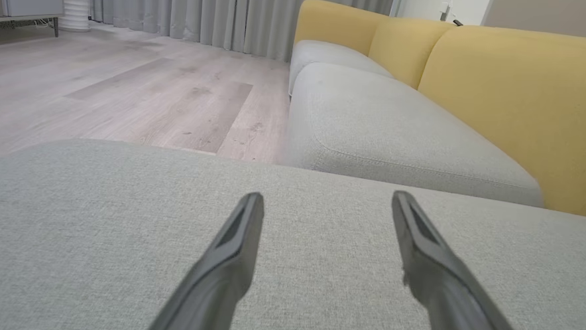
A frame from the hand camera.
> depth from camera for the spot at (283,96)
2210mm, roughly.
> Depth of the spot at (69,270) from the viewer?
Estimated at 220mm.
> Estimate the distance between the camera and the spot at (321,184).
397mm from the camera.
